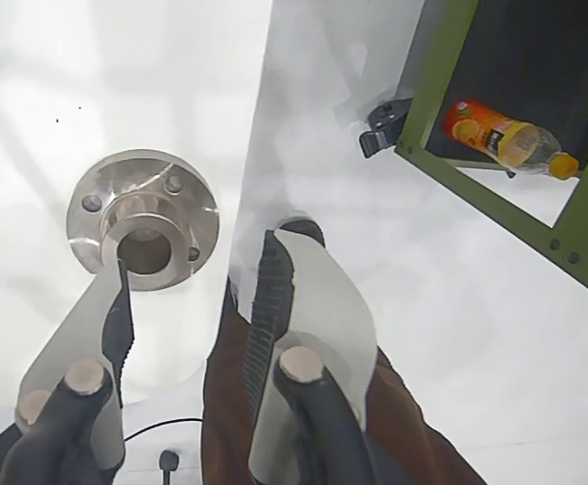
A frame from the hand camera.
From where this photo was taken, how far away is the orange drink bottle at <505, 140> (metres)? 0.658 m
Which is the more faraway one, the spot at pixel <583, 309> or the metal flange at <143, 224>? The spot at pixel <583, 309>
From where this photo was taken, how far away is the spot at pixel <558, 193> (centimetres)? 106.5 cm
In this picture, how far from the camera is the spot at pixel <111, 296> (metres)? 0.102 m
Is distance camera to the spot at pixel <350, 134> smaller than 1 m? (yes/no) Yes
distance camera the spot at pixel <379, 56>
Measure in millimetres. 767 mm
